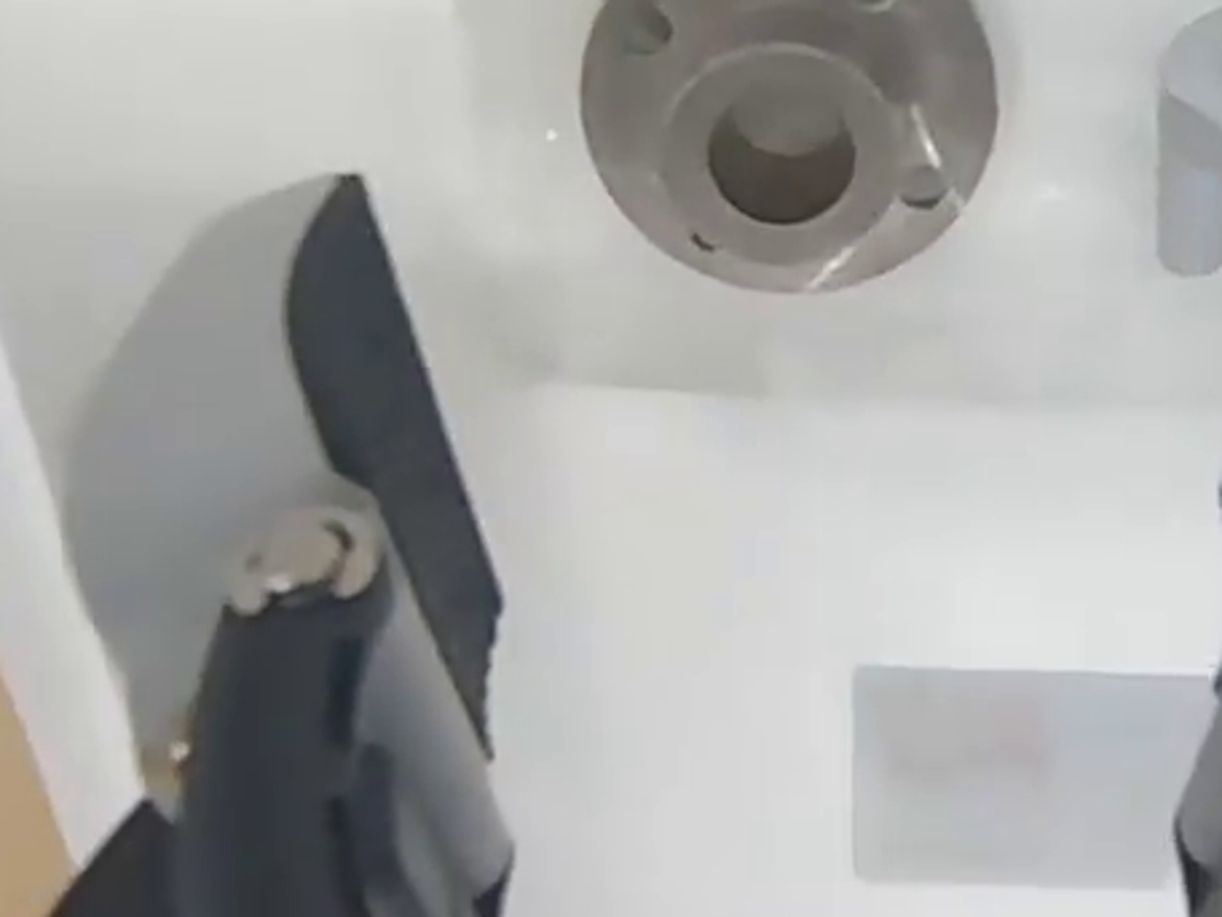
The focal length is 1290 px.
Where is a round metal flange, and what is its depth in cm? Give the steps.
Location: (786, 79)
Edge pixels: (606, 183), (971, 0)
Apparent span = √((971 − 606)² + (183 − 0)²) = 408 px
True span ≈ 5.2 cm
Depth = focal length × true span / apparent span = 1290 × 5.2 / 408 = 16.4 cm
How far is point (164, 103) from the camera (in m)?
0.178
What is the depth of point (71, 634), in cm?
11.0
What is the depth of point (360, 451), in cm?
10.4
